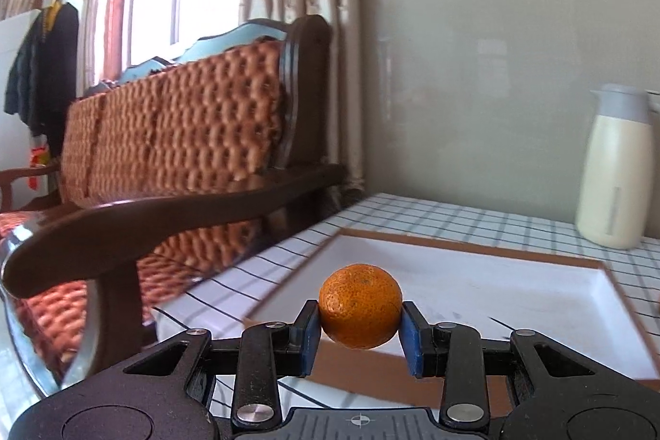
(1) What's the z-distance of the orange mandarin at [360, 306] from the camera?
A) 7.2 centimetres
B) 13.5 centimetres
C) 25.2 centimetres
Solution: B
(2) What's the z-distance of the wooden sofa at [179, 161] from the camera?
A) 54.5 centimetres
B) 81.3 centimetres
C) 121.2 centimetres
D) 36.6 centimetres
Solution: B
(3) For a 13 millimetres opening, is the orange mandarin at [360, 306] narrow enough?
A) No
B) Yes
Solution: A
